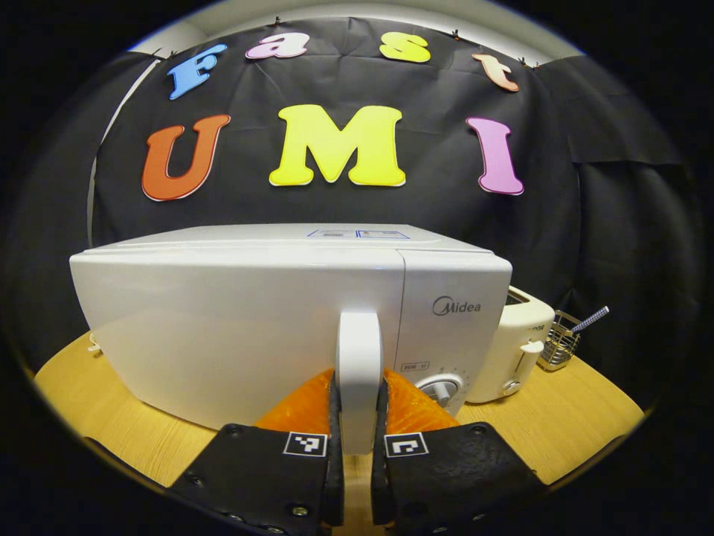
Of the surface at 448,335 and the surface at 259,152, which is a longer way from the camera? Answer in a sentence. Out of the surface at 448,335 and the surface at 259,152, the one further from the camera is the surface at 259,152.
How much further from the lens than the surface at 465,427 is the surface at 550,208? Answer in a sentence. Taking the surface at 465,427 as the reference, the surface at 550,208 is farther away by 19.2 inches.
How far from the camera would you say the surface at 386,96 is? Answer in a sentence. Measured from the camera, the surface at 386,96 is 19.9 inches away.
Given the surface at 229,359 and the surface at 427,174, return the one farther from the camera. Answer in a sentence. Of the surface at 229,359 and the surface at 427,174, the one farther from the camera is the surface at 427,174.
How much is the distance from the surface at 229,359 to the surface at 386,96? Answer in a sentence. From the surface at 229,359 to the surface at 386,96 it is 29.4 inches.
